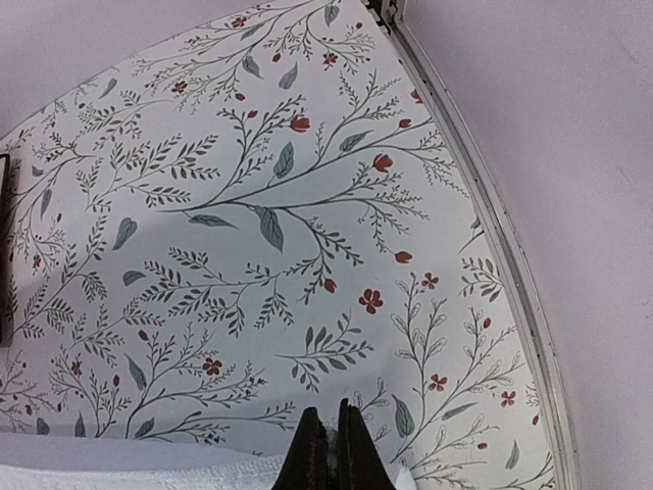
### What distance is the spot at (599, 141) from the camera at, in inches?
It's 6.4 inches away.

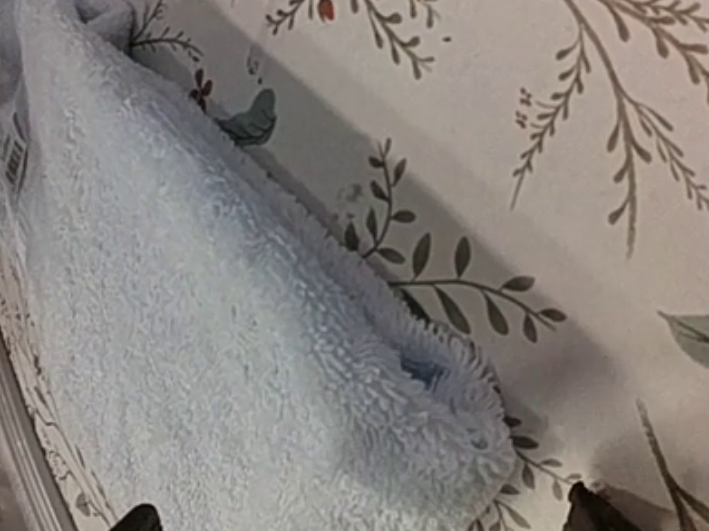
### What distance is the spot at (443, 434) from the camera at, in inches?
It's 3.7 inches away.

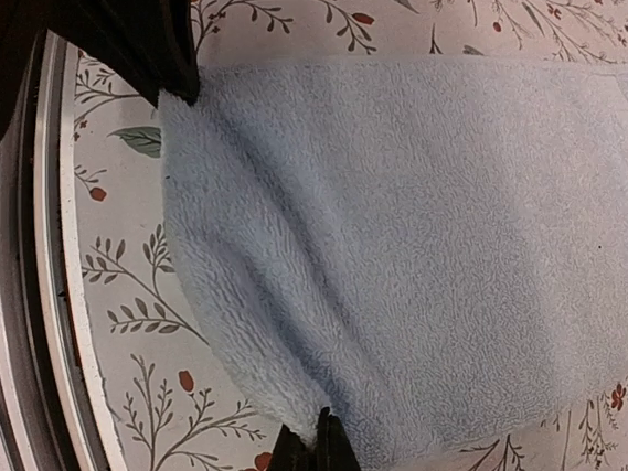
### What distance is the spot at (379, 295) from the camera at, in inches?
It's 5.5 inches away.

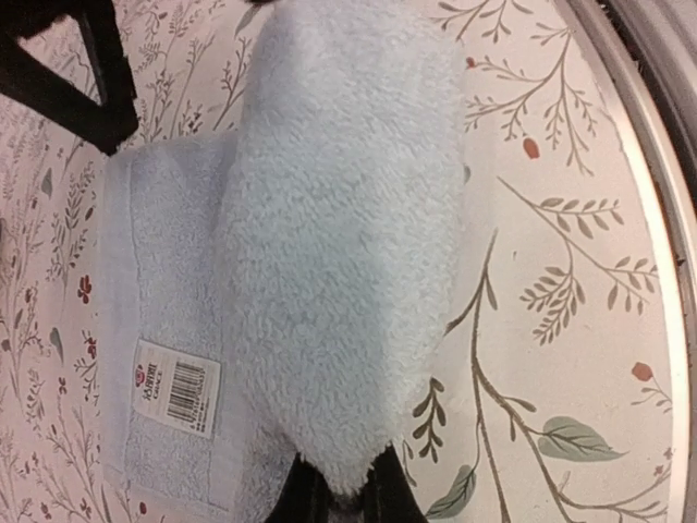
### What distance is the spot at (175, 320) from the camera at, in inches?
It's 6.1 inches away.

